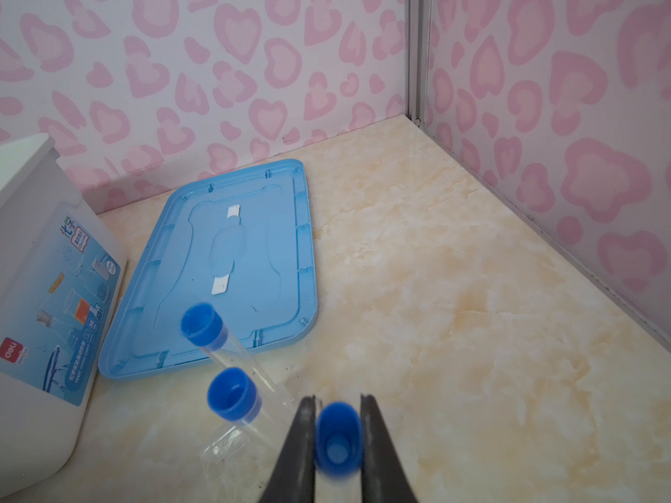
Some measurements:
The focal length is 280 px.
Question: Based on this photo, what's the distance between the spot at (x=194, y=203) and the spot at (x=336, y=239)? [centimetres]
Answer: Roughly 27.5cm.

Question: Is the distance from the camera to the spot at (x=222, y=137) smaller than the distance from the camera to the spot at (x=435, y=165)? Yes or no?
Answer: No.

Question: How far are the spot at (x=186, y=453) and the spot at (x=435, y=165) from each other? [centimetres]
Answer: Roughly 45.1cm.

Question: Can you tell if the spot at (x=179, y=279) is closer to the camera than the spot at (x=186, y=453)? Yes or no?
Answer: No.

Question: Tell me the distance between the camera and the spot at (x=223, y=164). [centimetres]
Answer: Roughly 57.9cm.

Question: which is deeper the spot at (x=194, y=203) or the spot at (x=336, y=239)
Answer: The spot at (x=194, y=203).

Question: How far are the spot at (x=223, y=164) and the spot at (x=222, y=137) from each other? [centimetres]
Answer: Roughly 5.2cm.

